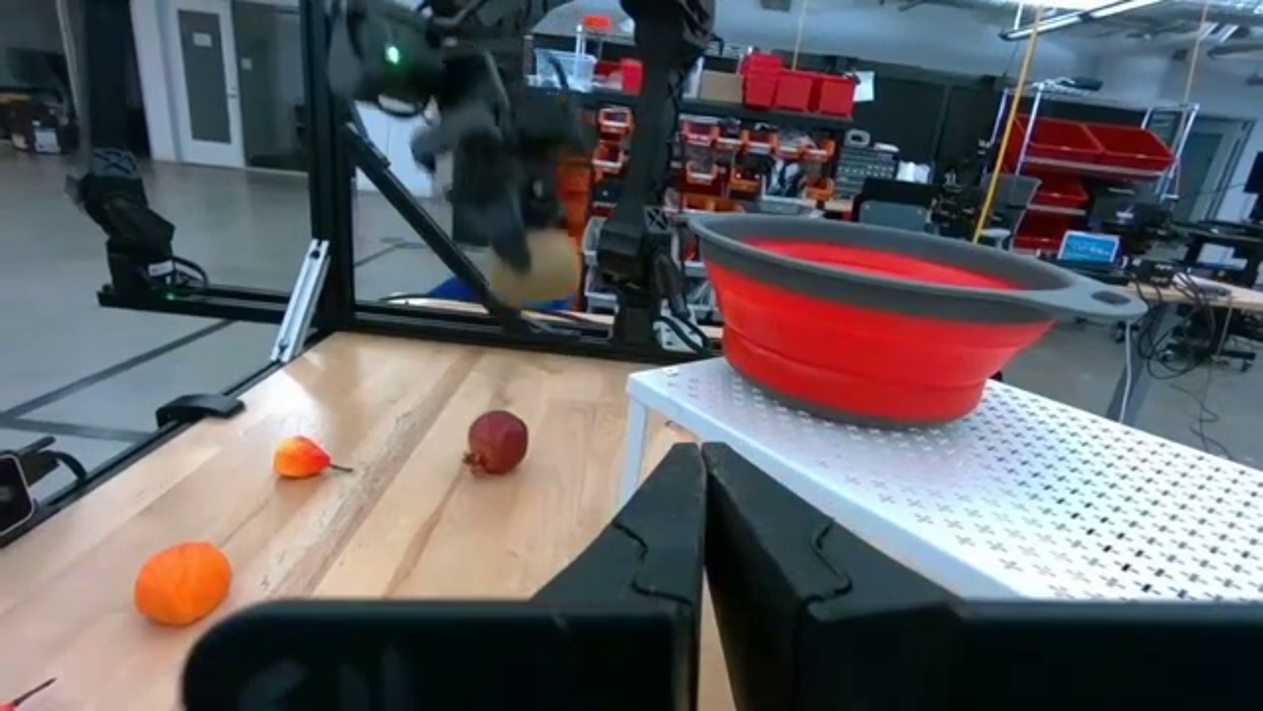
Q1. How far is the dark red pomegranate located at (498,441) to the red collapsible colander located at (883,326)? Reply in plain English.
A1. The distance is about 0.31m.

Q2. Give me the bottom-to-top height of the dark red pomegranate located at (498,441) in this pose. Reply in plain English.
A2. I'd say 0.04m.

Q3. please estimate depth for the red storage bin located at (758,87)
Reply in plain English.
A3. Close to 2.15m.

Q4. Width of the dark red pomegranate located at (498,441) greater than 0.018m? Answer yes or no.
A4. Yes.

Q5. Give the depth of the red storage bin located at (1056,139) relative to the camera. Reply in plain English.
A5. About 4.42m.

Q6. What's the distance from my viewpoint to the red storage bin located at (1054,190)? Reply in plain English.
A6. About 4.47m from the camera.

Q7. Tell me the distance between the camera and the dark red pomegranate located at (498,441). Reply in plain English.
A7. Roughly 0.49m from the viewpoint.

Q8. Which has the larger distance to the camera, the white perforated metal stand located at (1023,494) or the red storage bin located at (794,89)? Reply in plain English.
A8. The red storage bin, by depth.

